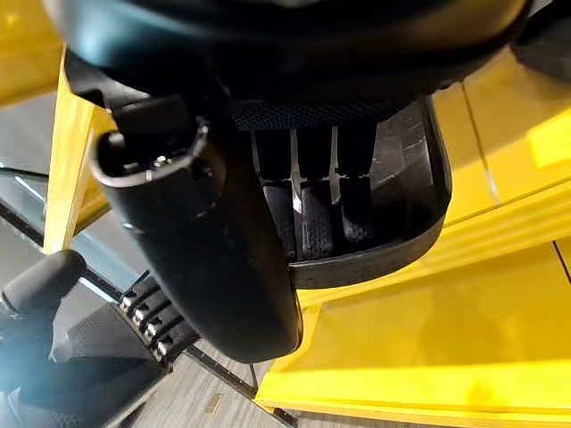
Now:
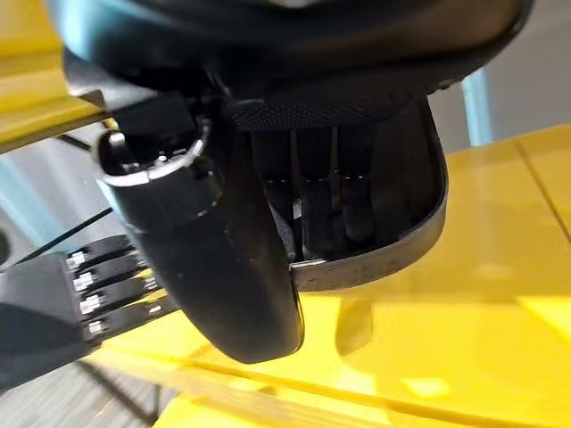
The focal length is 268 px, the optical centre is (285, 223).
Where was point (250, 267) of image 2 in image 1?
on the gripper
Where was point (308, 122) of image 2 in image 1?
on the gripper
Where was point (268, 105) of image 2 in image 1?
on the gripper
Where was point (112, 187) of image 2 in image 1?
on the gripper
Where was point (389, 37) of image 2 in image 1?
on the gripper
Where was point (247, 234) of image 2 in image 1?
on the gripper
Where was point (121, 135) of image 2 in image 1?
on the gripper
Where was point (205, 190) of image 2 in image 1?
on the gripper
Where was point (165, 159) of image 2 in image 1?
on the gripper
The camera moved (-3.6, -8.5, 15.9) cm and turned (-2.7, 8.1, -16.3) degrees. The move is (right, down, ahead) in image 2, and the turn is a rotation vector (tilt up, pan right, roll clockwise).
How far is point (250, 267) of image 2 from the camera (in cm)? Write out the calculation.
In image 1: it moves with the camera, so can't triangulate
Depth ≈ 6.8 cm
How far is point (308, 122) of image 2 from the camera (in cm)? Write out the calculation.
In image 1: it moves with the camera, so can't triangulate
Depth ≈ 6.6 cm
